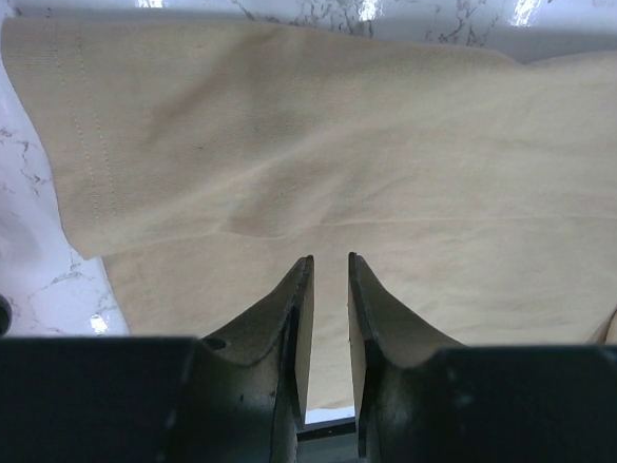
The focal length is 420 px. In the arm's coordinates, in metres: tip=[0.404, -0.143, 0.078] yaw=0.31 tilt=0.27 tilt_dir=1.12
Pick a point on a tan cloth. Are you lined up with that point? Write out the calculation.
Tan cloth: at (220, 152)
Where the gripper would land: (304, 164)
Error right in the image ≈ -0.036 m
Error up in the image ≈ 0.018 m
Image right, in the arm's axes = (cos(yaw), sin(yaw)) = (cos(0.31), sin(0.31)) = (0.952, 0.305)
Image up, in the arm's axes = (-sin(yaw), cos(yaw)) = (-0.305, 0.952)
Move = error right * image right + error up * image up = -0.036 * (0.952, 0.305) + 0.018 * (-0.305, 0.952) = (-0.040, 0.006) m
Target = tip + move = (0.404, -0.143) + (-0.040, 0.006) = (0.364, -0.137) m
Length of the move = sqrt((-0.040)^2 + 0.006^2) = 0.040 m
Lined up (within 0.02 m)? 0.040 >= 0.02, so no
